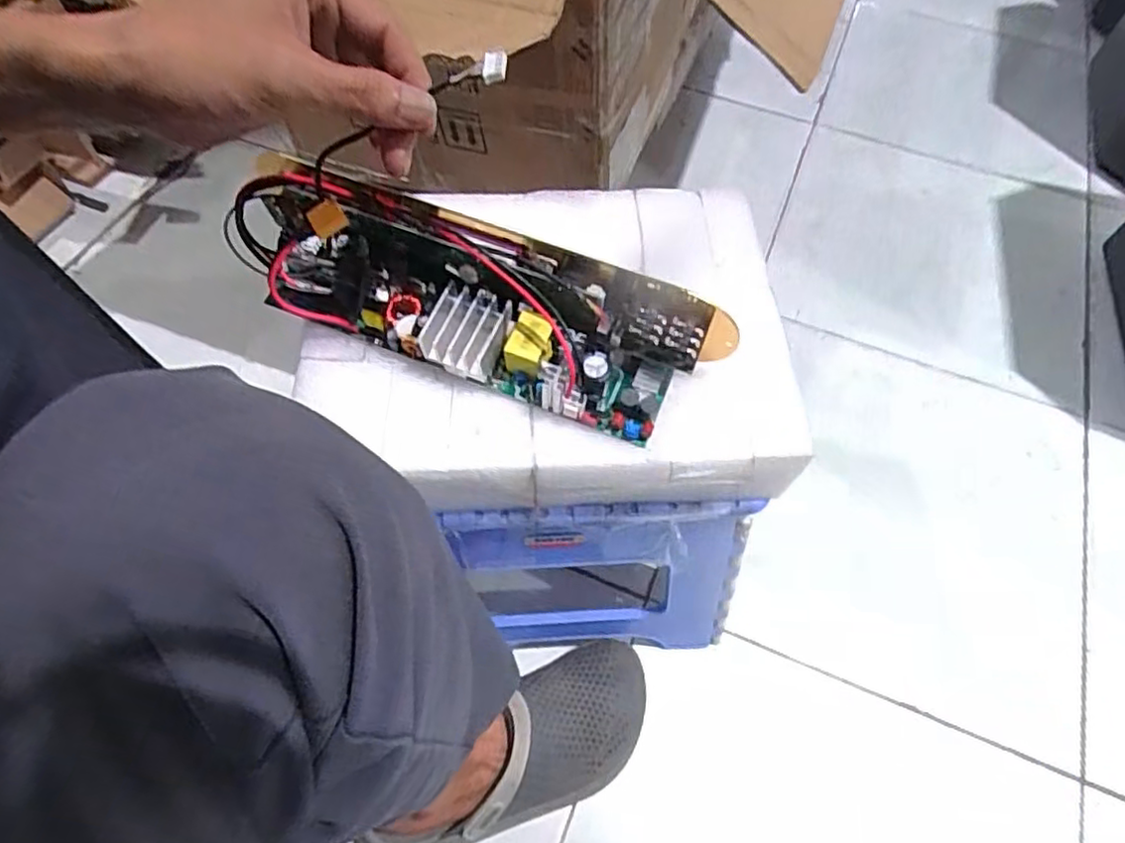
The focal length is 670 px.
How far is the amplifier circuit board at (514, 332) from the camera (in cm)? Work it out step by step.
Edges: (243, 186), (717, 360)
True size ~ 27.7 cm
Size in pixels = sqrt((717 - 243)**2 + (360 - 186)**2) = 505 px
Distance = focal length * true size / size in pixels = 670 * 27.7 / 505 = 36.8 cm
